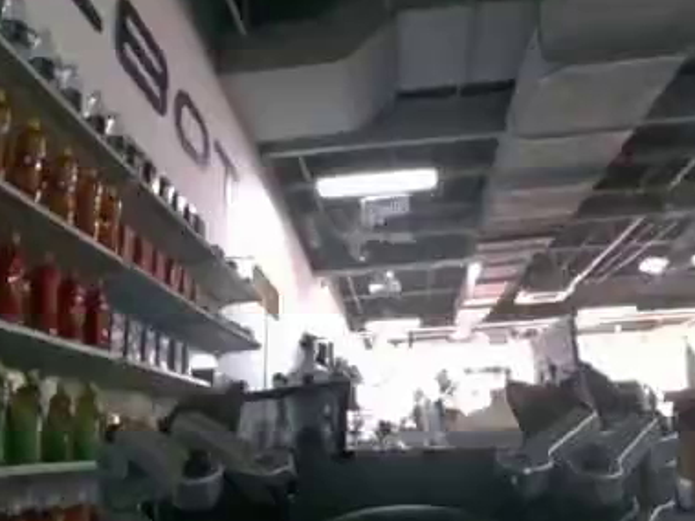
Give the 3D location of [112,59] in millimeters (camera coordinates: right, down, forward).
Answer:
(-210, -180, 540)

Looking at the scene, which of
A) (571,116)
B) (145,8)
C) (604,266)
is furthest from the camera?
(604,266)

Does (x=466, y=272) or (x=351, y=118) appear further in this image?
(x=466, y=272)

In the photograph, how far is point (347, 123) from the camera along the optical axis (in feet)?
3.179

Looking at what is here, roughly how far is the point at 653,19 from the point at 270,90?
0.497 metres

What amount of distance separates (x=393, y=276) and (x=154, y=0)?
2.893ft

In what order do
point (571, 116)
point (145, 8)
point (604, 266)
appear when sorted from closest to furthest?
point (145, 8) < point (571, 116) < point (604, 266)

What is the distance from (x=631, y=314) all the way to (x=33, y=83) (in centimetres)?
127.5

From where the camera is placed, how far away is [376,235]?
4.484ft

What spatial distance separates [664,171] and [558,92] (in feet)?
1.736

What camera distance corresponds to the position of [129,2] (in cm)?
57.6

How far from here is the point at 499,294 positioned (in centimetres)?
135.2

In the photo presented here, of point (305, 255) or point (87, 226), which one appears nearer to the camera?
point (87, 226)

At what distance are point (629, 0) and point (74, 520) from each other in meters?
0.654

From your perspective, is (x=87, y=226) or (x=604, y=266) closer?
(x=87, y=226)

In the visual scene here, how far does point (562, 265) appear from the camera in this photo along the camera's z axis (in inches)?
53.04

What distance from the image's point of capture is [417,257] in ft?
4.592

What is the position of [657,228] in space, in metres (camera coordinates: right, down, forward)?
(0.666, -0.069, 1.296)

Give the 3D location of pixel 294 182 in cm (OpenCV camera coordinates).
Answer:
(-11.2, -16.4, 128.2)

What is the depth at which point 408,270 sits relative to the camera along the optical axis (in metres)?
1.392

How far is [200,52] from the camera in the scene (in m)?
0.782

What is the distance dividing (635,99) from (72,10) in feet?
2.233

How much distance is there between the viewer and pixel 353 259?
1.428 m
